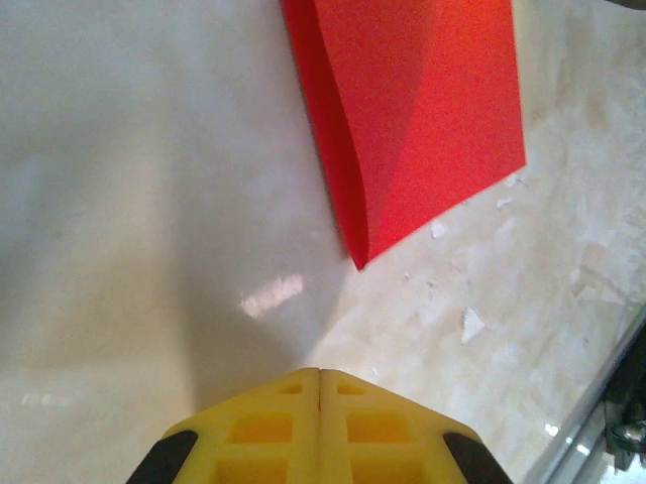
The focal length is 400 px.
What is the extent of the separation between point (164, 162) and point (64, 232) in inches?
0.81

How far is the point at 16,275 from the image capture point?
0.06m

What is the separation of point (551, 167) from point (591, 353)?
0.409 ft

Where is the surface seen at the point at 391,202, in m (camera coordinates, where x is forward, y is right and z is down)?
(0.107, 0.020, -0.012)

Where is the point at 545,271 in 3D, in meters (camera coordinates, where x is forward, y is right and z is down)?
(0.176, 0.102, 0.012)

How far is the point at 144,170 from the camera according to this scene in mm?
71

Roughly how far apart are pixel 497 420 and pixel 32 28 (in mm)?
190

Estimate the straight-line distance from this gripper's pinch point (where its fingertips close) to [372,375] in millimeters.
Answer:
26

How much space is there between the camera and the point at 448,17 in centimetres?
11.2

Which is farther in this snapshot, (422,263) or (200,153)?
(422,263)

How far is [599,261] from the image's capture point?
0.21 metres

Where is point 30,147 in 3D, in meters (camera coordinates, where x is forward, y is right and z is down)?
(0.061, -0.044, -0.015)

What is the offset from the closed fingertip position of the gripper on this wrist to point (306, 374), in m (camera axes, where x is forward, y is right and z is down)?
(-0.007, -0.003, -0.006)

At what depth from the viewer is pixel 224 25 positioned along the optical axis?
0.252 feet

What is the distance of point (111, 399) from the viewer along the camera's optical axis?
72 millimetres

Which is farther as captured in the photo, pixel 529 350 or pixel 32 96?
pixel 529 350

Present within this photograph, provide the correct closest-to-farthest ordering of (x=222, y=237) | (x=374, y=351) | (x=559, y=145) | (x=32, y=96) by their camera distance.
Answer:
1. (x=32, y=96)
2. (x=222, y=237)
3. (x=374, y=351)
4. (x=559, y=145)

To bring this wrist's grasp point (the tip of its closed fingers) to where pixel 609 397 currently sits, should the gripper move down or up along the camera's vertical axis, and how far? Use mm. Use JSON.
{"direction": "down", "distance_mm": 63}

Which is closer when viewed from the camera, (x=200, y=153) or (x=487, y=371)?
(x=200, y=153)

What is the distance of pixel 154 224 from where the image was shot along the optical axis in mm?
73

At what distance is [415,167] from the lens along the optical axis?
112 mm

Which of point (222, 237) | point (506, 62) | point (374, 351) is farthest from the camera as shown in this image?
point (506, 62)

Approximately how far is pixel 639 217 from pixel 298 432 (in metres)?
0.28

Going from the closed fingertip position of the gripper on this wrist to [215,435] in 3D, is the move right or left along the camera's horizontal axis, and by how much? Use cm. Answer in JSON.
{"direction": "left", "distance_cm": 1.7}

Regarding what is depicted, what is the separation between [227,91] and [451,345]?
108mm

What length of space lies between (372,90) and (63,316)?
0.08 metres

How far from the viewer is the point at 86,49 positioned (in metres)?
0.06
